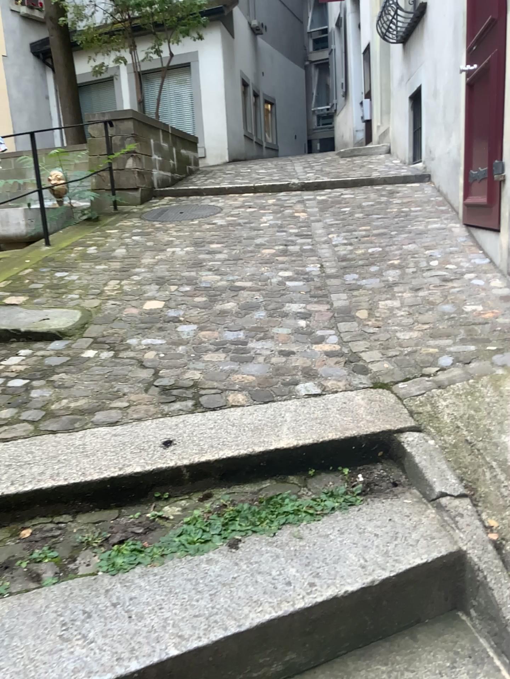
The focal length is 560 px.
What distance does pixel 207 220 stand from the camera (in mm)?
4602

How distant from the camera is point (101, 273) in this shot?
11.4 feet

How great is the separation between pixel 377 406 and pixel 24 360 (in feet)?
4.90

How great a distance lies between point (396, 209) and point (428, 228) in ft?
2.34

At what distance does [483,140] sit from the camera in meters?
3.37

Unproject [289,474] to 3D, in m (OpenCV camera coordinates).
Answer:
(0.11, 0.43, 1.71)

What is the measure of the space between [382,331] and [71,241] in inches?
107

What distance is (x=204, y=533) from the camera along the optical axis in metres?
1.44

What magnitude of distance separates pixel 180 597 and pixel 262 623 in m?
0.19

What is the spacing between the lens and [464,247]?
3.38 metres

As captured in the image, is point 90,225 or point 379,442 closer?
point 379,442

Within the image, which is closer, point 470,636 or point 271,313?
point 470,636

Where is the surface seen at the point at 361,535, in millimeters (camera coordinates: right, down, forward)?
(268, 510, 1410)

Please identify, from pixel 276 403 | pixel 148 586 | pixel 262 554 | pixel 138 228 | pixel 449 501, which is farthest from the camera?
pixel 138 228

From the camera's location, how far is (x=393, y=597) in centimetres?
131

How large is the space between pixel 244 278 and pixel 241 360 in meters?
1.04

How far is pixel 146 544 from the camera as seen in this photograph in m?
1.41

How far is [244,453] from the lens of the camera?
1.68 meters

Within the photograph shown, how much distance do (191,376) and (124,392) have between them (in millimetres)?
262

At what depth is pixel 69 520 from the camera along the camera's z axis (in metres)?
1.52

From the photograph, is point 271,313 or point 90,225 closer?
point 271,313

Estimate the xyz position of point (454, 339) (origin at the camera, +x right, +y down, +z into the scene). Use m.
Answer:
(0.81, 0.03, 2.29)

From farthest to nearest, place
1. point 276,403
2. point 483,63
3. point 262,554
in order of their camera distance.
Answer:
point 483,63, point 276,403, point 262,554
